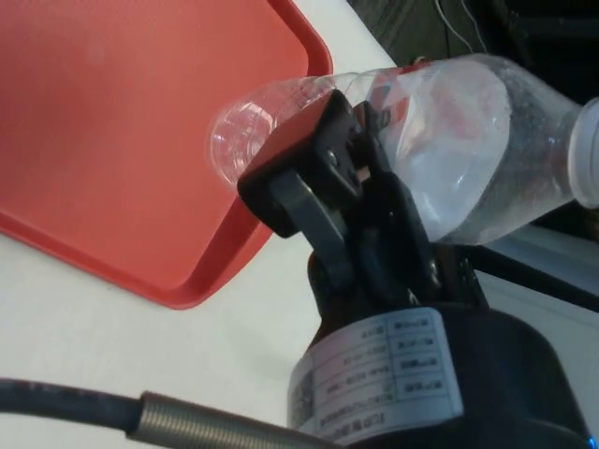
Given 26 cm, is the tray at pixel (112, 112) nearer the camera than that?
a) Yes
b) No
b
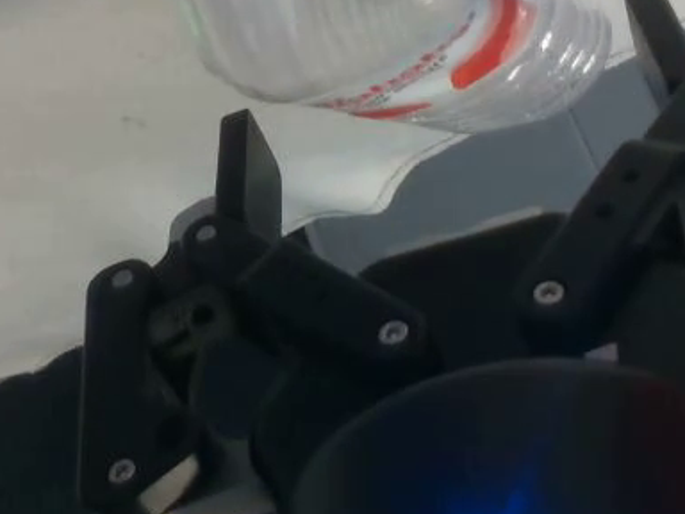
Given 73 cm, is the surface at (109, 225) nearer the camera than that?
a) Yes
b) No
a
